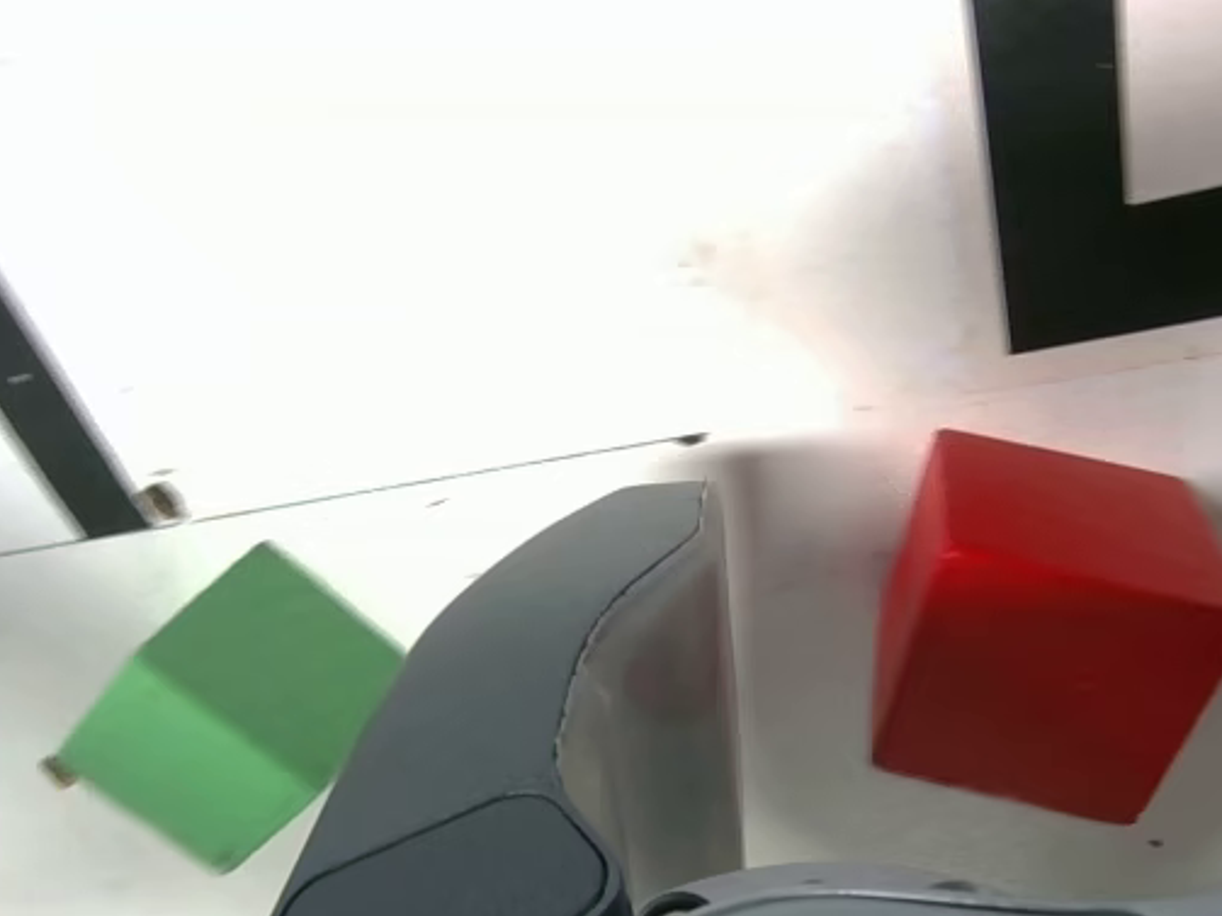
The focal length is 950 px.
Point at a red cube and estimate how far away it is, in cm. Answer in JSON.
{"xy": [1065, 615], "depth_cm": 12.0}
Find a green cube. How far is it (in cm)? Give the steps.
Position in the image: (234, 717)
Opposite edges: (148, 821), (332, 595)
Size in the image = √((332 - 148)² + (821 - 595)²) = 291 px
Physical size ≈ 5.4 cm
Depth = focal length · physical size / size in the image = 950 · 5.4 / 291 = 17.6 cm
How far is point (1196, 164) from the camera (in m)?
0.126
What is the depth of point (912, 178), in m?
0.134
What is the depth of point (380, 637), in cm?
19.7
